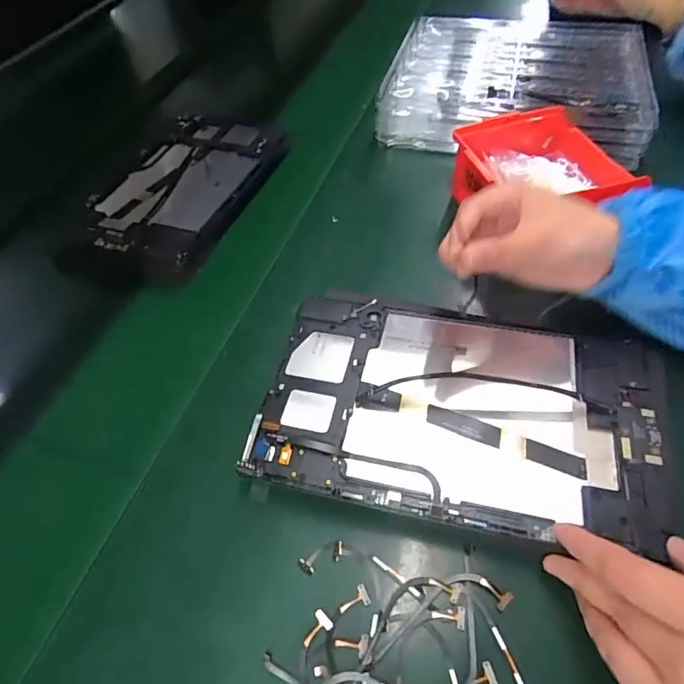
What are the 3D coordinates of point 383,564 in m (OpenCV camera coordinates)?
(0.024, 0.129, 0.278)

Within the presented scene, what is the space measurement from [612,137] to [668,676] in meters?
0.460

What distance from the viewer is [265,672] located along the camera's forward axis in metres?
0.251

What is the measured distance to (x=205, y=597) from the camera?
0.950 feet

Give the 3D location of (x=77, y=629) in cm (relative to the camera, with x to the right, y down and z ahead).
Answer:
(-15.5, 16.8, 28.0)

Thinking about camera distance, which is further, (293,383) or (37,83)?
(37,83)

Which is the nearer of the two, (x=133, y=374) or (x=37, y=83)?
(x=133, y=374)

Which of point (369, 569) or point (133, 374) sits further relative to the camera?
point (133, 374)

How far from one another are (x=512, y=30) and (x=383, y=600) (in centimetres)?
67.1

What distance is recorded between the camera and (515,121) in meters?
0.449

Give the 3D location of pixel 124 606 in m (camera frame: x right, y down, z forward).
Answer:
(-0.131, 0.160, 0.289)

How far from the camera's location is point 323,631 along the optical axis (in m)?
0.259

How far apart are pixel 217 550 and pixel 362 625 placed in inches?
4.17

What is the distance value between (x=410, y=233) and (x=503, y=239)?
0.187 meters

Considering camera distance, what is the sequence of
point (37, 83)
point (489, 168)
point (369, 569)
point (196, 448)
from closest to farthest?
1. point (369, 569)
2. point (196, 448)
3. point (489, 168)
4. point (37, 83)

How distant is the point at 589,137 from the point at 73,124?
81.3 centimetres

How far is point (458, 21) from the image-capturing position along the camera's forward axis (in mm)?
613

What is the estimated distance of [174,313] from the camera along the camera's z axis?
0.436 m

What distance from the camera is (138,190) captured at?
510 mm

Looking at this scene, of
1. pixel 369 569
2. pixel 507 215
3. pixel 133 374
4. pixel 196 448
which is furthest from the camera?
pixel 133 374

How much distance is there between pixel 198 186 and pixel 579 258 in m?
0.382

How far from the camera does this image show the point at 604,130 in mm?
467

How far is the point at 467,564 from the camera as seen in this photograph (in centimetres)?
27.5
